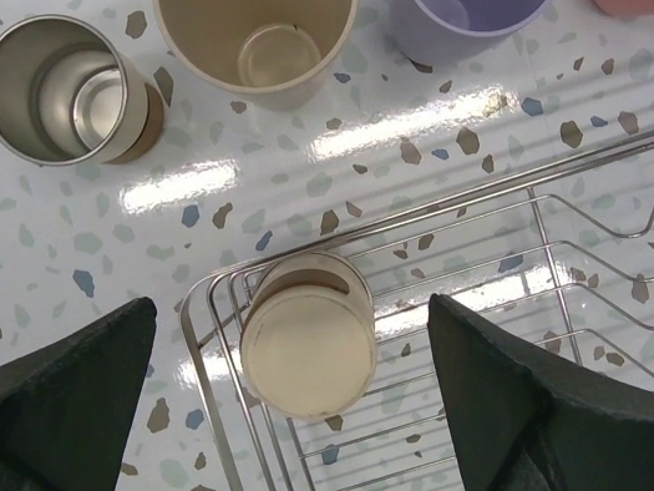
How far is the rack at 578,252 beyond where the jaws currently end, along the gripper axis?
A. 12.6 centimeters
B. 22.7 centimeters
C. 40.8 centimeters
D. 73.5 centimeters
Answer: A. 12.6 centimeters
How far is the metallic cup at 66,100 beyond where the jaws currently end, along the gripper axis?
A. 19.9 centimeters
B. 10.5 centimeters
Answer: A. 19.9 centimeters
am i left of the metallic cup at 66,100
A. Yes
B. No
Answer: B. No
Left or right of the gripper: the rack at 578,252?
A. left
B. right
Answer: B. right
